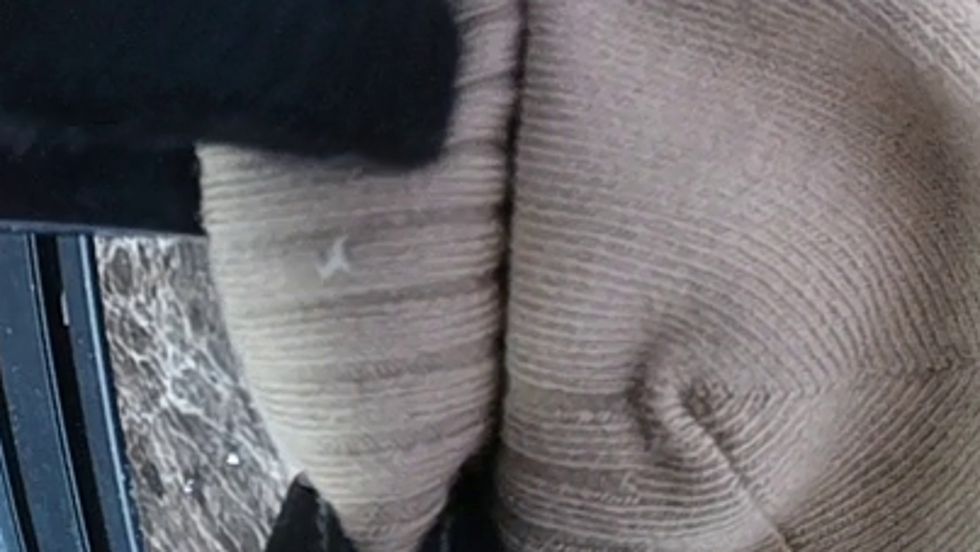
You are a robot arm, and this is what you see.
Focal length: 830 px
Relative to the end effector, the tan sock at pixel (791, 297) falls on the right.
